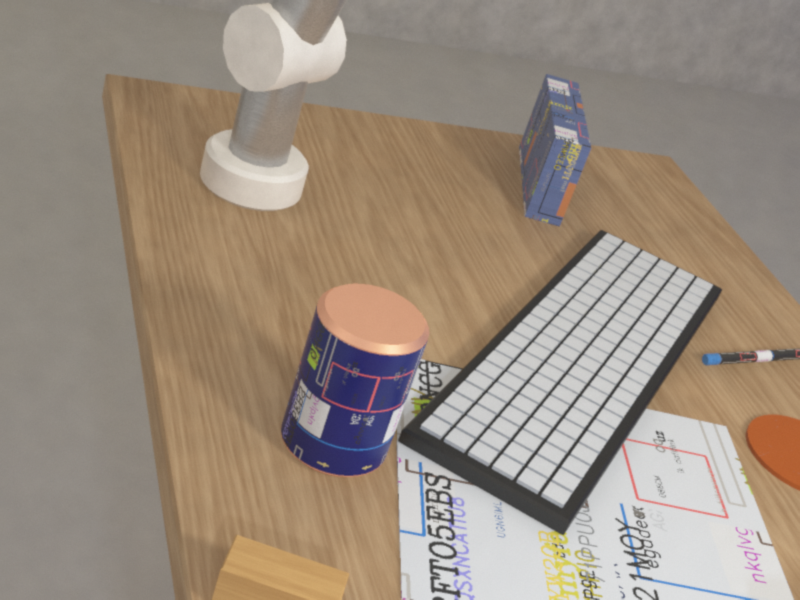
(1) How wide does the can measure?
Solution: 72 millimeters
(2) Straight-line distance, the can at <353, 379> to the keyboard at <565, 380>?
Solution: 244 millimeters
(3) Please tell me whether the keyboard or the can is farther from the camera.
Solution: the keyboard
(4) Quick question, how long is the can?
Solution: 126 millimeters
